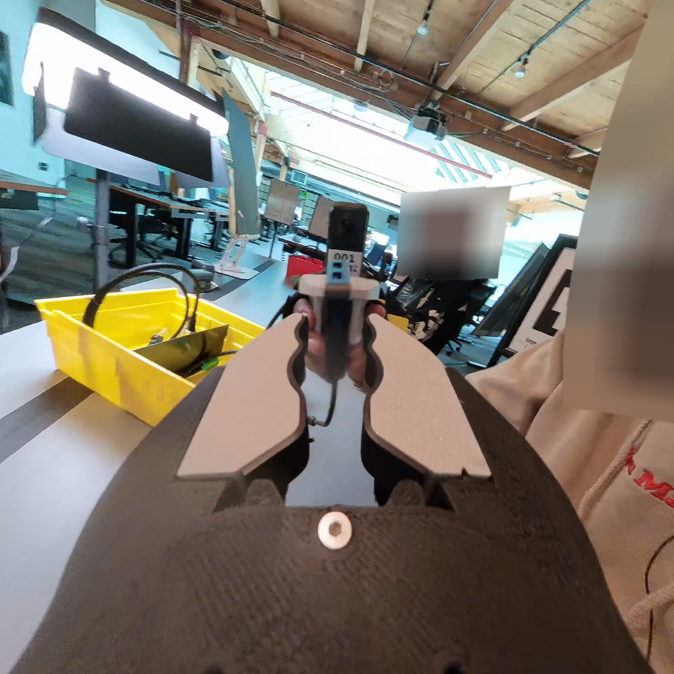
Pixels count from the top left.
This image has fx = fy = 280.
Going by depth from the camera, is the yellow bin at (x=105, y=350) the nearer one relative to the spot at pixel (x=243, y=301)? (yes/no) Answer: yes
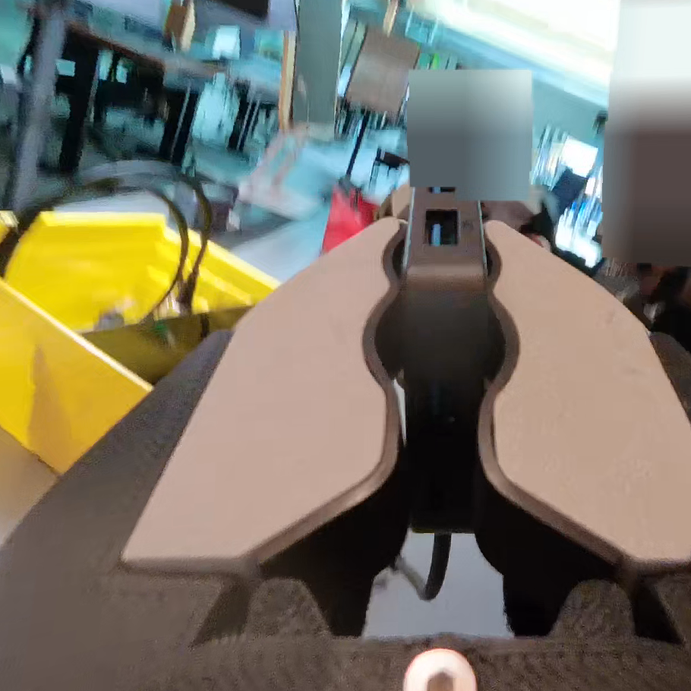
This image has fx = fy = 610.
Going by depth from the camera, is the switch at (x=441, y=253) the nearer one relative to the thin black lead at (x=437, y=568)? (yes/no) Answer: yes
